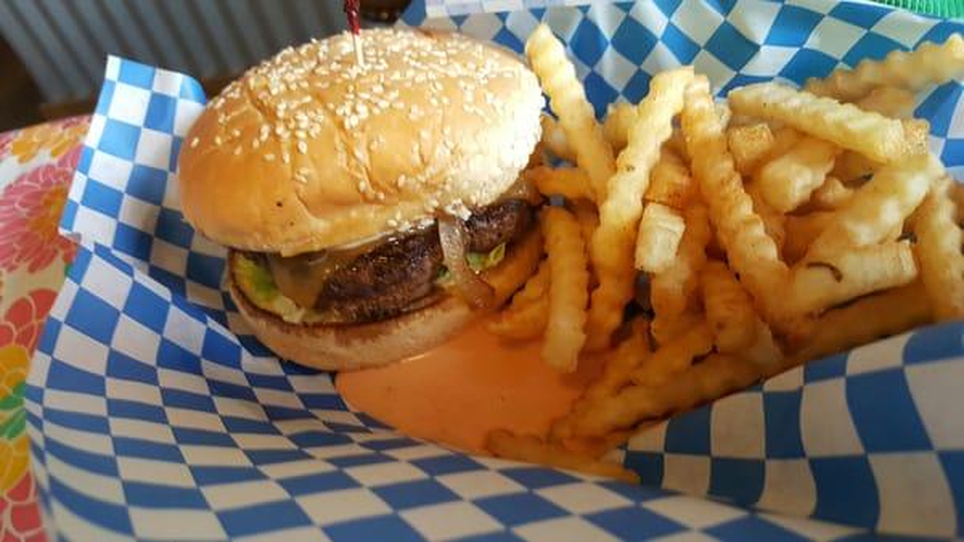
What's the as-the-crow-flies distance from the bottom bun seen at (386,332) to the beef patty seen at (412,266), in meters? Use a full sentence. The real-world distance between the bottom bun seen at (386,332) and the beef patty seen at (412,266) is approximately 0.024 meters.
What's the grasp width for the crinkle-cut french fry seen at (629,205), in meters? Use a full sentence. For the crinkle-cut french fry seen at (629,205), the width is 0.010 meters.
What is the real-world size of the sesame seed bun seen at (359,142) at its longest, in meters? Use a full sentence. In the real world, the longest dimension of the sesame seed bun seen at (359,142) is about 0.113 meters.
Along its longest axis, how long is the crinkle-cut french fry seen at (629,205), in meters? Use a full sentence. The physical length of the crinkle-cut french fry seen at (629,205) comes to roughly 0.081 meters.
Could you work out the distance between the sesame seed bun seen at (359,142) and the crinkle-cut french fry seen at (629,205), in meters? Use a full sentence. Going straight from the sesame seed bun seen at (359,142) to the crinkle-cut french fry seen at (629,205) covers 0.084 meters.
